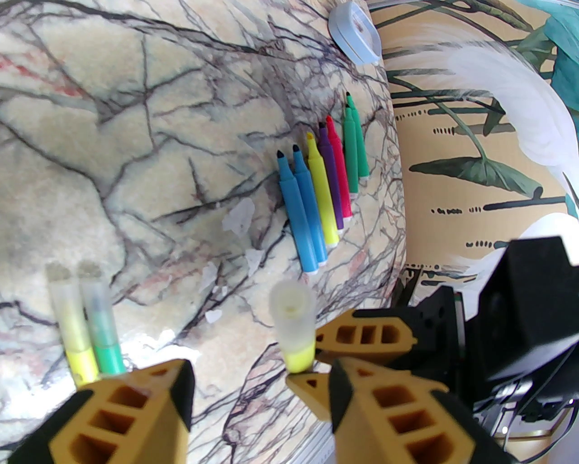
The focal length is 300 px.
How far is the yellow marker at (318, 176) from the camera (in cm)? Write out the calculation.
Actual size ≈ 12.0 cm
Endpoints: (309, 132), (334, 247)
Apparent size = √((334 − 309)² + (247 − 132)²) = 118 px
Depth = focal length × actual size / apparent size = 300 × 12.0 / 118 = 30.5 cm
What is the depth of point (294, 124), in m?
0.28
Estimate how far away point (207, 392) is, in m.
0.20
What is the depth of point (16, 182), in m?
0.10
